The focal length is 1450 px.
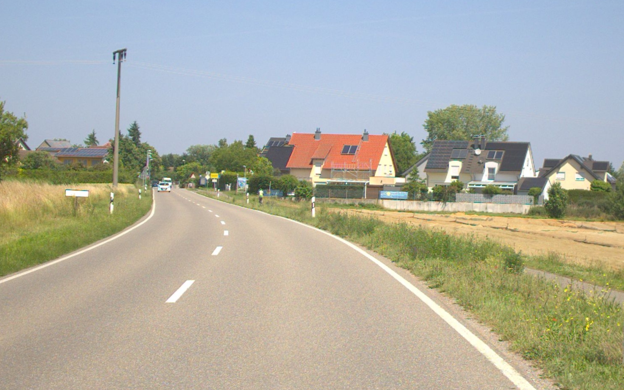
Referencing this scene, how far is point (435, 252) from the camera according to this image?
2603 cm

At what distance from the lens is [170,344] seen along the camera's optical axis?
13788 mm

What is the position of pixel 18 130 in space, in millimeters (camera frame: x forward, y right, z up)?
(74324, -14935, 3284)

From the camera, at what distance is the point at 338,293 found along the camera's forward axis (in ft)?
64.8

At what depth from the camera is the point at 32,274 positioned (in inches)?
942

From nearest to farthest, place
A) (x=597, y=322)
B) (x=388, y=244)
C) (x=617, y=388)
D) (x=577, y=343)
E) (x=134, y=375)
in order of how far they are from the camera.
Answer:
1. (x=617, y=388)
2. (x=134, y=375)
3. (x=577, y=343)
4. (x=597, y=322)
5. (x=388, y=244)

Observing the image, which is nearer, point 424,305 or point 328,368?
point 328,368

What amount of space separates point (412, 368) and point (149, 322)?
4.76 m

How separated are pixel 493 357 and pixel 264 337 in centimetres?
274

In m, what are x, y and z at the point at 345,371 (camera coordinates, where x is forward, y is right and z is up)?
(11.61, 0.27, -1.40)

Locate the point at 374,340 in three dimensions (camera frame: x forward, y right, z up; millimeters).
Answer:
(14057, 606, -1396)

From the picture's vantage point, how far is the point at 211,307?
17.8 meters

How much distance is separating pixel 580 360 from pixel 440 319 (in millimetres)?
4411

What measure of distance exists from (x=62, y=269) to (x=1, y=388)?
47.9ft

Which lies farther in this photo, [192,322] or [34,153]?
[34,153]

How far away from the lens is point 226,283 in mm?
21888

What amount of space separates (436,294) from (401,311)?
258 centimetres

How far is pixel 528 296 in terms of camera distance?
18.7 m

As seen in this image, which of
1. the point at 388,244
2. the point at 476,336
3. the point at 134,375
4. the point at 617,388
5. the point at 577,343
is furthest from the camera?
the point at 388,244

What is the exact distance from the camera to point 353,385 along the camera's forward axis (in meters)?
10.9

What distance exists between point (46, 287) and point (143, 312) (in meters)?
4.22

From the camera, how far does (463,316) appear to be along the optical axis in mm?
16349

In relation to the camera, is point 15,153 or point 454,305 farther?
point 15,153
